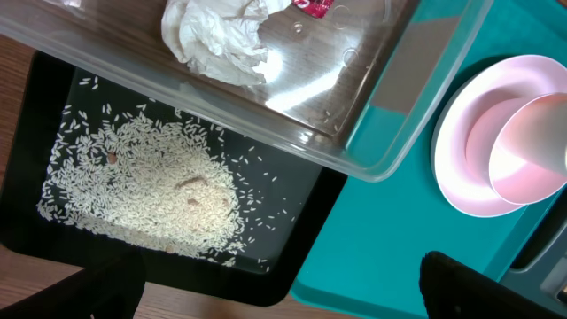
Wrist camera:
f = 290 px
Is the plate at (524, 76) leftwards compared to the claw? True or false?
False.
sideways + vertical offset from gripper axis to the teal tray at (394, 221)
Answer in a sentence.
The sideways and vertical offset from the gripper's axis to the teal tray at (394, 221) is 13.5 centimetres to the right and 15.0 centimetres down.
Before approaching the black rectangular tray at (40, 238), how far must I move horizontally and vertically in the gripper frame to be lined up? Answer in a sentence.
To line the gripper up with the black rectangular tray at (40, 238) in its own frame, it should move 23.6 centimetres to the left and 11.7 centimetres down.
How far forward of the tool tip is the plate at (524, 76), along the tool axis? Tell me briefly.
The plate at (524, 76): 24.5 centimetres.
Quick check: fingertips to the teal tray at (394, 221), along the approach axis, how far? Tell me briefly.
About 21.2 centimetres along the axis.
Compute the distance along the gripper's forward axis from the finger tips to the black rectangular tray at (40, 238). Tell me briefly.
Close to 14.2 centimetres.
